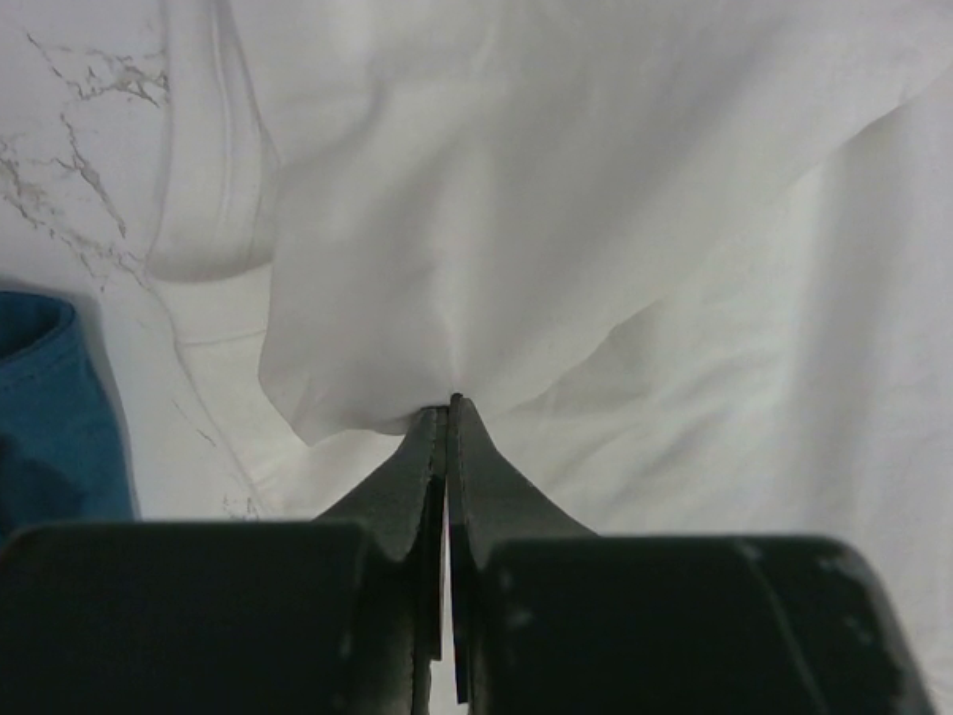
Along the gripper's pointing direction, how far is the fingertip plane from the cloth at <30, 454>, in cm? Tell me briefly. 1.2 centimetres more.
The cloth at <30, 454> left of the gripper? Yes
